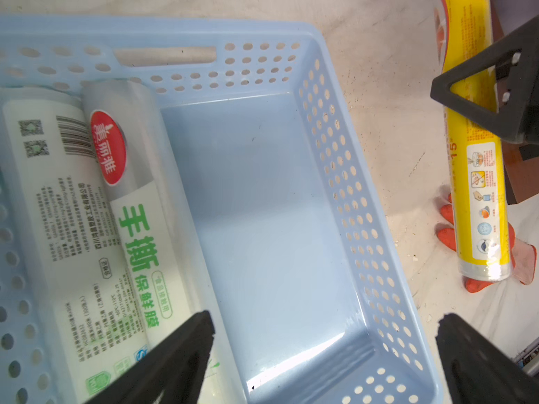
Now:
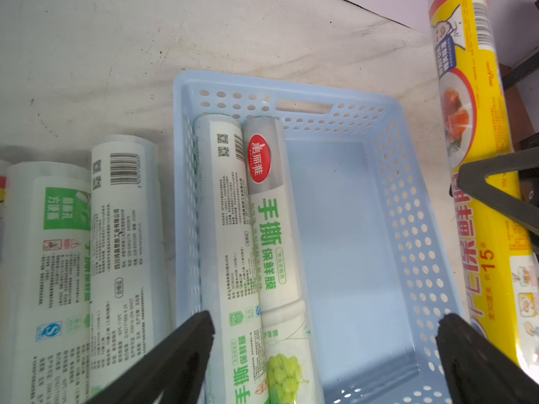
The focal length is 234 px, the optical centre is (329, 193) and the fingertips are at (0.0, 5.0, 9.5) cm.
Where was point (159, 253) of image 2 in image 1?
out of view
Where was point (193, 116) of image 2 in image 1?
out of view
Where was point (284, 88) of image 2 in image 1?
[119, 30]
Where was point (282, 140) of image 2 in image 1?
[149, 113]
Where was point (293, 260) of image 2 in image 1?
[182, 282]
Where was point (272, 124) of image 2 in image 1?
[125, 91]
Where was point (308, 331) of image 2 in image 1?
[216, 363]
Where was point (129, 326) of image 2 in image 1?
out of view
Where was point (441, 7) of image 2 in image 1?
out of view
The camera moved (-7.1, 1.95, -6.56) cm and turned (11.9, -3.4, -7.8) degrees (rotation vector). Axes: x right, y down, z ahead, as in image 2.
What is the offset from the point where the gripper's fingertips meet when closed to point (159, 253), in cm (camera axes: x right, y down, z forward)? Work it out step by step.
Match in image 1: out of view, so can't triangulate
Estimated depth ≈ 20.0 cm
Right of the camera ≈ -14.5 cm
Down from the camera ≈ 4.8 cm
Offset = (right, down, depth) - fingertips = (-14.5, 4.8, 20.0) - (0.0, 5.0, 9.5) = (-14.5, -0.2, 10.5) cm
Would the fingertips close on that exact spot? no
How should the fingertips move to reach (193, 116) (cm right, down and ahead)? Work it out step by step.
Match in image 1: out of view, so can't triangulate
Estimated depth ≈ 23.4 cm
Right of the camera ≈ -13.6 cm
Down from the camera ≈ -7.2 cm
Offset = (right, down, depth) - fingertips = (-13.6, -7.2, 23.4) - (0.0, 5.0, 9.5) = (-13.6, -12.2, 13.9) cm
Would the fingertips close on that exact spot? no
